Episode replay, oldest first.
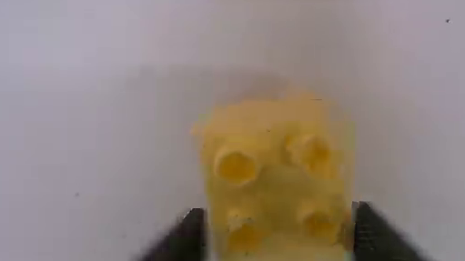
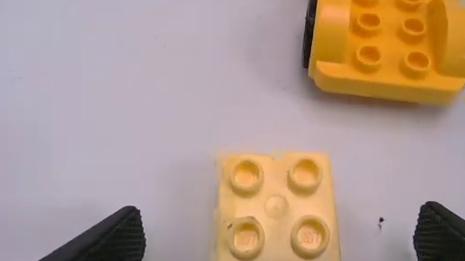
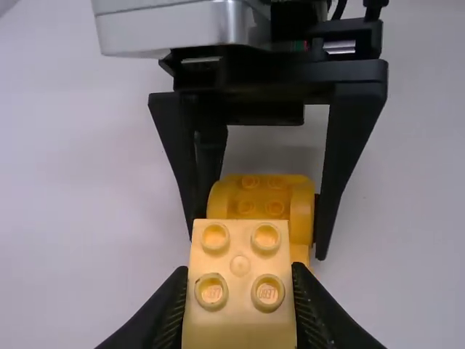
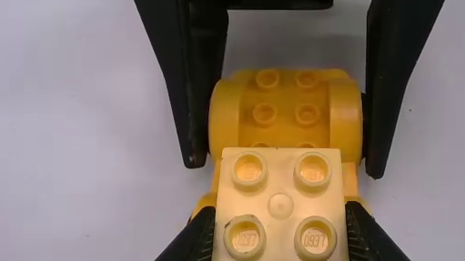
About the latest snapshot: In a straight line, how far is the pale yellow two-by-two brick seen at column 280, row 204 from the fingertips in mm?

about 13 millimeters

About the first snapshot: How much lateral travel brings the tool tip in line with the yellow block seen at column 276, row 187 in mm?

left 1 millimeter

